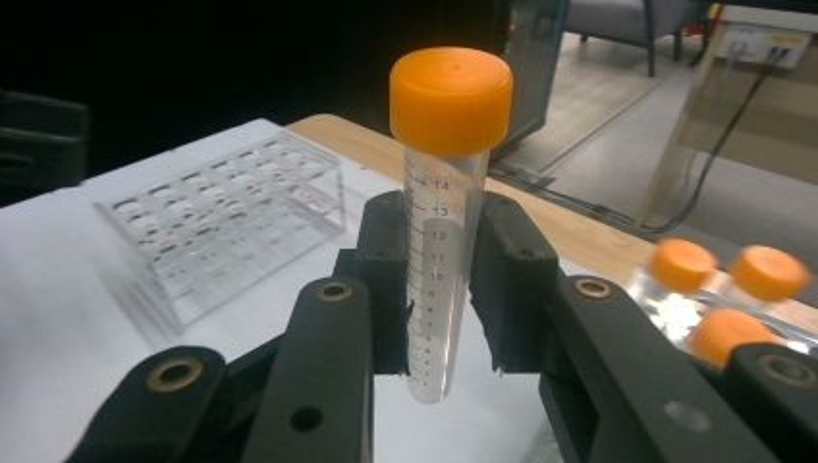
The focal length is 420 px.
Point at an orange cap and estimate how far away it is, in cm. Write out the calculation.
Pixel: (450, 81)
Edge pixels: (390, 101), (510, 101)
Size in the image = 510 − 390 = 120 px
Real size ≈ 1.8 cm
Distance = focal length × real size / size in the image = 420 × 1.8 / 120 = 6.3 cm
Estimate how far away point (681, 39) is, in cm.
327.6
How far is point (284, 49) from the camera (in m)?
1.219
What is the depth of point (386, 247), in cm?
7.7
